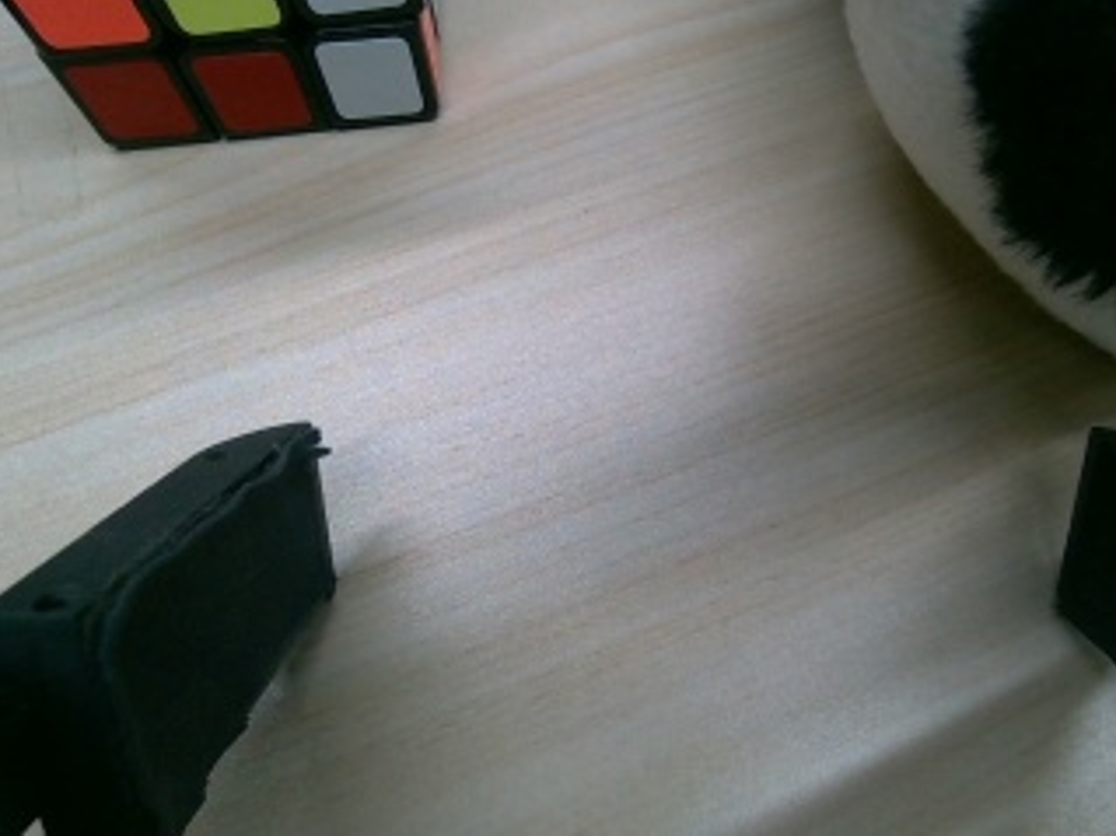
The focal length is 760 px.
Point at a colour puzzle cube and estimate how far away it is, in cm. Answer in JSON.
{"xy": [180, 68], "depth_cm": 11.6}
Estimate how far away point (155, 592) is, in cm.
6.0
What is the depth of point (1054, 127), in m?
0.057
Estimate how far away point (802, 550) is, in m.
0.099
